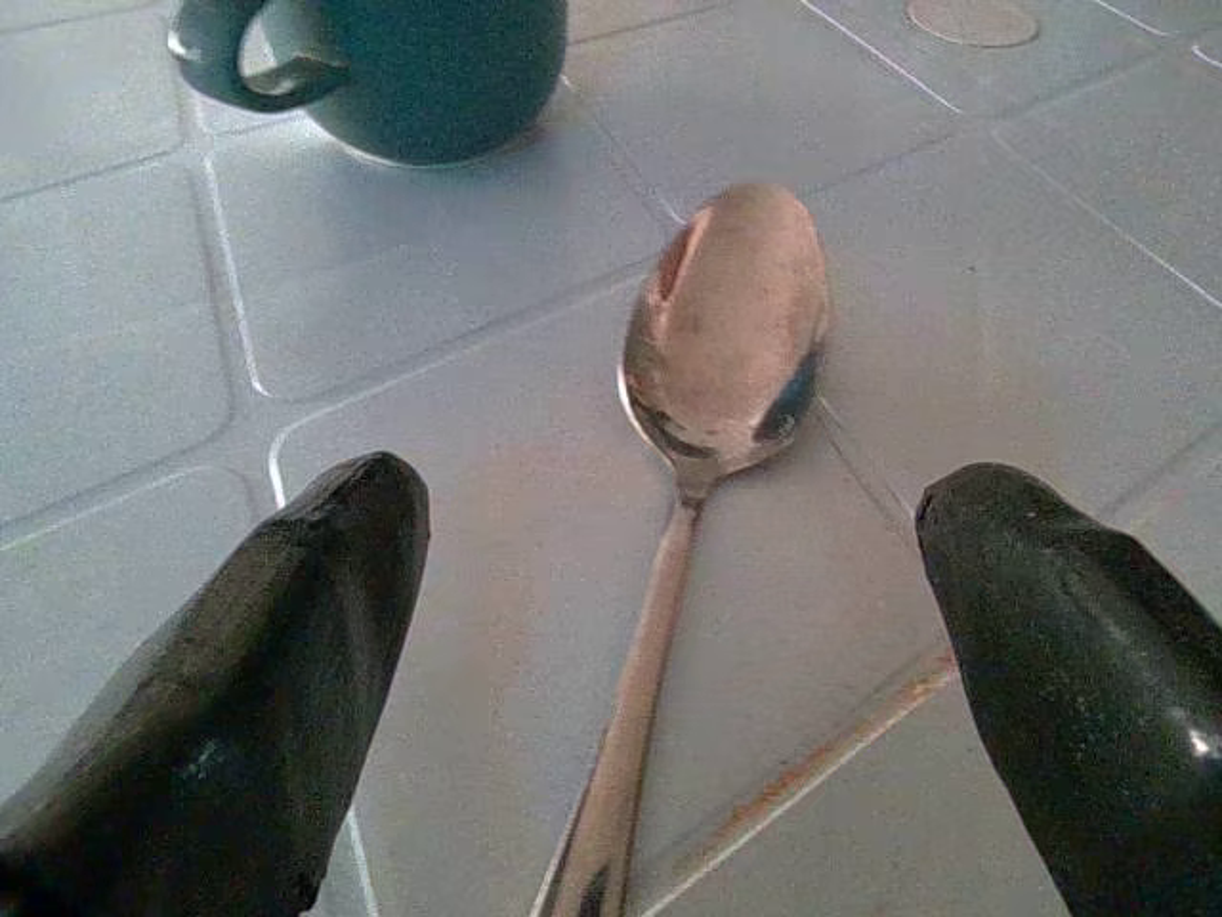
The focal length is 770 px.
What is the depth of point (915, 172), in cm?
20.9
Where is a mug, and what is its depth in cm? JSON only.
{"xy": [413, 81], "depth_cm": 16.4}
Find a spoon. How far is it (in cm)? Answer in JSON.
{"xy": [732, 314], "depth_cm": 15.7}
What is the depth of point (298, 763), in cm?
6.6
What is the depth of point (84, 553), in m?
0.128
